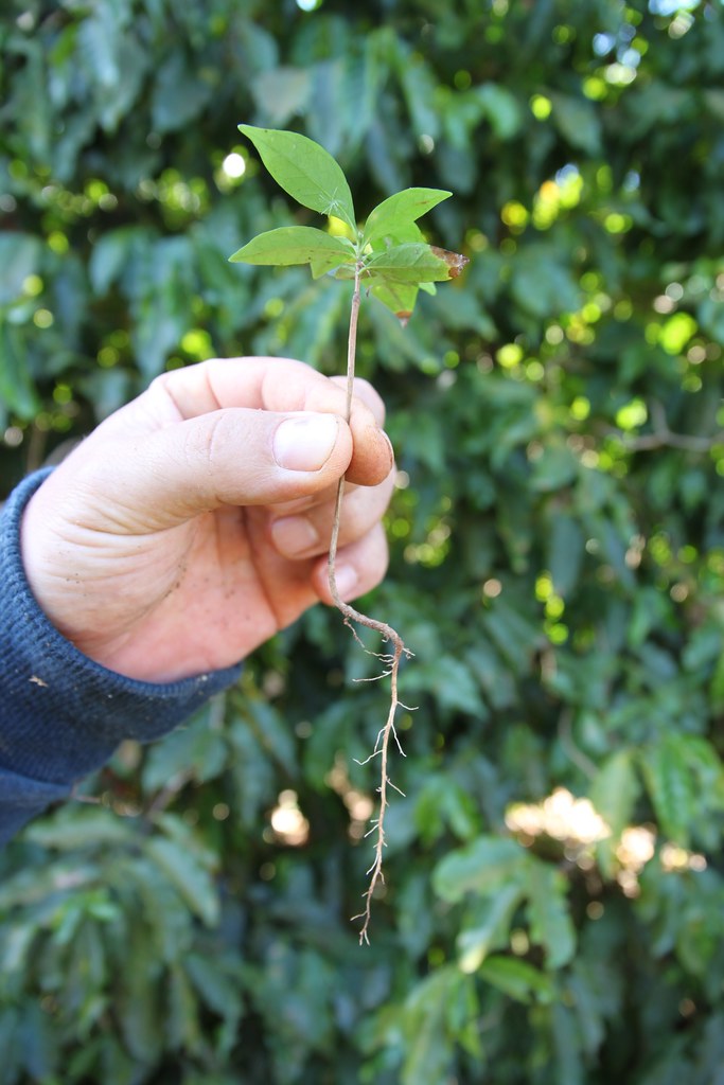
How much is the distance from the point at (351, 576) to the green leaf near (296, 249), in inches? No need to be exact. 5 inches.
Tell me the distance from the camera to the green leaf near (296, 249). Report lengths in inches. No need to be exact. 16 inches.
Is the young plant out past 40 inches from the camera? No.
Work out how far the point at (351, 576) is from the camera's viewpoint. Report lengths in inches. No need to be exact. 19 inches.
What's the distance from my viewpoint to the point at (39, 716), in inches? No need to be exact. 18 inches.
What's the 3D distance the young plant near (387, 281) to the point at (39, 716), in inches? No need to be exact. 7 inches.
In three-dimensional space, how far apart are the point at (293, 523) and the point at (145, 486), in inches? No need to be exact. 3 inches.
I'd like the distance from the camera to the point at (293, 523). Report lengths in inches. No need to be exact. 19 inches.
